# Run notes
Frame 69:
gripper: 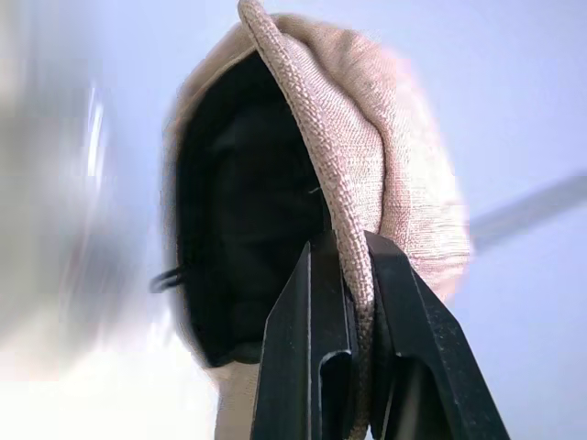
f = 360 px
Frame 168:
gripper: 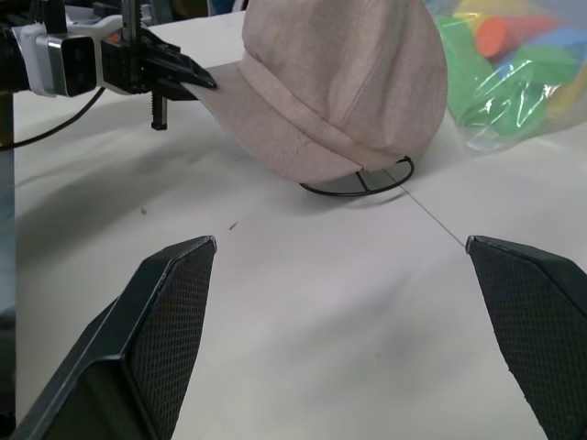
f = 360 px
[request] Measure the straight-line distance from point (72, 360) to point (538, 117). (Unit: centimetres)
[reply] 52.5 centimetres.
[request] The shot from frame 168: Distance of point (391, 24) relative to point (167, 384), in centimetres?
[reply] 29.5 centimetres.
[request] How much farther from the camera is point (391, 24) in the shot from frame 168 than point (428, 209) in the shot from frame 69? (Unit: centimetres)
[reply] 16.3 centimetres.
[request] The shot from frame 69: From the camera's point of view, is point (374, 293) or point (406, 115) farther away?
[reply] Point (406, 115).
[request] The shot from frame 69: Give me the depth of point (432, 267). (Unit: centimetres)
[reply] 11.6 centimetres.
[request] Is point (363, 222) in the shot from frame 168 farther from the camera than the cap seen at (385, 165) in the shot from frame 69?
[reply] Yes.
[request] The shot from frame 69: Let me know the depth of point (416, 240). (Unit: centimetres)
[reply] 11.3 centimetres.
